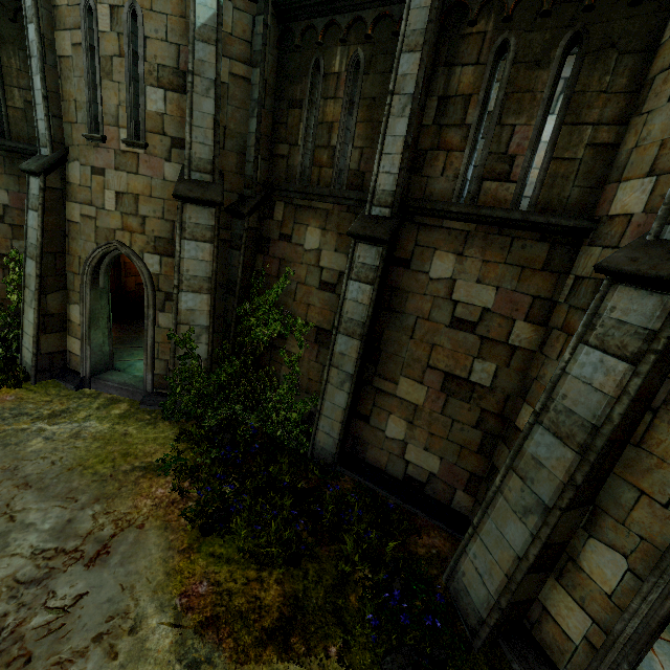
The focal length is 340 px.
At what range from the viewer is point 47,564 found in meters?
4.77

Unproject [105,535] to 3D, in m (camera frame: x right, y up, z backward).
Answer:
(-3.64, -3.17, -5.30)

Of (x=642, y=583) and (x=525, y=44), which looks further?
(x=525, y=44)

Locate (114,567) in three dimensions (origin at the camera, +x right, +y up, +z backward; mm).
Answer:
(-3209, -3392, -4879)

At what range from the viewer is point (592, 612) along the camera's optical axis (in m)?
4.13

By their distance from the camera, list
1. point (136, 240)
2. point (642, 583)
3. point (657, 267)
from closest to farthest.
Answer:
point (657, 267), point (642, 583), point (136, 240)

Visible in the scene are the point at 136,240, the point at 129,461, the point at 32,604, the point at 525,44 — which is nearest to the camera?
the point at 32,604

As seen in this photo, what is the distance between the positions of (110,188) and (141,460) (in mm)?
6181

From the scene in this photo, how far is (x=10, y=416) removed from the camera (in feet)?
25.0

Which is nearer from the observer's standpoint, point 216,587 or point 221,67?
point 216,587

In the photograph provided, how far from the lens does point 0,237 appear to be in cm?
953

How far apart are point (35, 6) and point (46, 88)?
1.44 m

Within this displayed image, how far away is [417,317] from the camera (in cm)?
670

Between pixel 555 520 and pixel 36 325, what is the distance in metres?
11.4

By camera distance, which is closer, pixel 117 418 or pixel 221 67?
pixel 221 67

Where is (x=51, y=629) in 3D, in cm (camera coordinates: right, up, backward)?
(-347, -361, -410)

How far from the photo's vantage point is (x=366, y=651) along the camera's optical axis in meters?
4.41

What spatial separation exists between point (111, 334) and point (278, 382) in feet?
16.5

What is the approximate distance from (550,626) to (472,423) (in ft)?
9.60

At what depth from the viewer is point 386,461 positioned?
7363 mm

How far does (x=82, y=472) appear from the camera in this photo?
251 inches

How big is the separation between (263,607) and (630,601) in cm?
449

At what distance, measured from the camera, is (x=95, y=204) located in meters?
7.98
